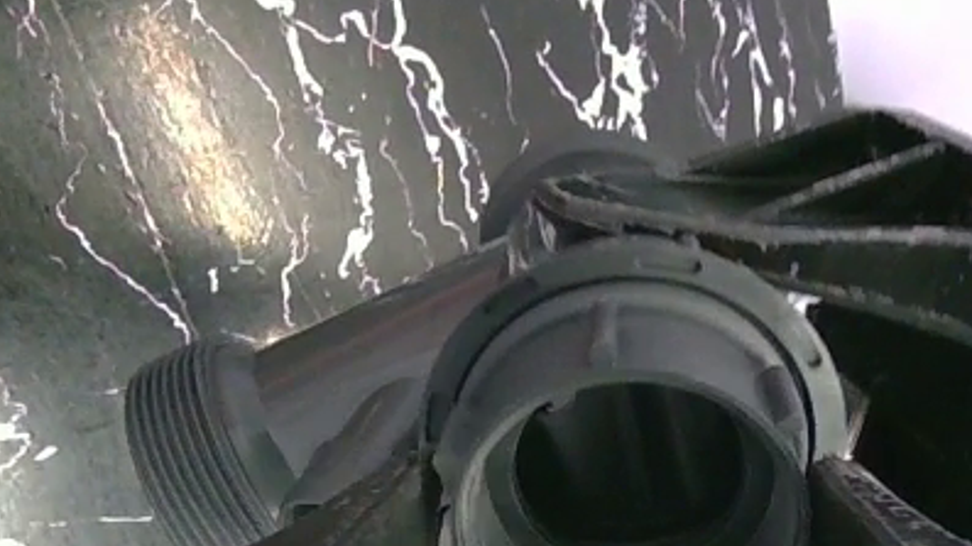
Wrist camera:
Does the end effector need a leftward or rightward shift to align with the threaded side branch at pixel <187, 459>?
left
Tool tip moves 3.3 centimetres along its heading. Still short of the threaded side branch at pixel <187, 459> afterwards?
no
